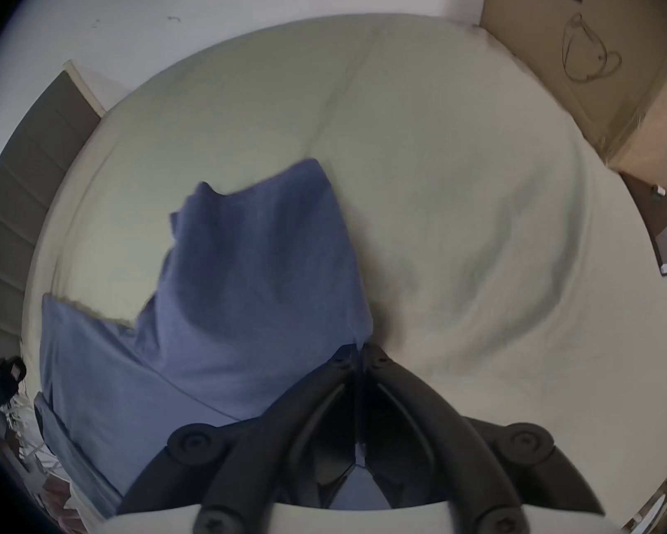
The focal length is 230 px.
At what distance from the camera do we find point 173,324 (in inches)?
5.53

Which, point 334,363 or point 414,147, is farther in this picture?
point 414,147

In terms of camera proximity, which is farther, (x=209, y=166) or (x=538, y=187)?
(x=209, y=166)

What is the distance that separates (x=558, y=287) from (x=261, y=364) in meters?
0.22

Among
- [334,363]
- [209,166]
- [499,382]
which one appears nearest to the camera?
[334,363]

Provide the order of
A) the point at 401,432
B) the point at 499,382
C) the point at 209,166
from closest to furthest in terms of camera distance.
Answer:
1. the point at 401,432
2. the point at 499,382
3. the point at 209,166

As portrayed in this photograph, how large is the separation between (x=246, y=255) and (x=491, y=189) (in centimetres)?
19.8

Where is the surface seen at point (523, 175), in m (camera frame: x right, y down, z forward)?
(0.170, -0.081, 0.153)

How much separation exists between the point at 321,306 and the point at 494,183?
169 millimetres

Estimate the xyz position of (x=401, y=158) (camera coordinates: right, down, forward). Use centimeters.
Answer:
(5.5, -8.9, 17.5)

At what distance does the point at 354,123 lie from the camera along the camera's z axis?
197 mm

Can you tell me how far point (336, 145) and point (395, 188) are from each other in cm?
6.9

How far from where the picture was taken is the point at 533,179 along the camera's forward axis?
15.1cm

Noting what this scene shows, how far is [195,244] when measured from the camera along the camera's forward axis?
15.4 centimetres

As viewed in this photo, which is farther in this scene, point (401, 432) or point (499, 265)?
point (499, 265)

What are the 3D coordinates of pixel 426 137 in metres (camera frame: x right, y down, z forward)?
(0.083, -0.118, 0.180)

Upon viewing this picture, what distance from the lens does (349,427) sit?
0.261ft

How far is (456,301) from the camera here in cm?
13.4

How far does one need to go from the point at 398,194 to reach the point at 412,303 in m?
0.08

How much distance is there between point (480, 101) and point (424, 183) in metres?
0.17

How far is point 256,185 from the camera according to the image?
0.609 ft

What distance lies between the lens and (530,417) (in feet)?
0.32

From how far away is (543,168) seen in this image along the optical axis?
15.3cm
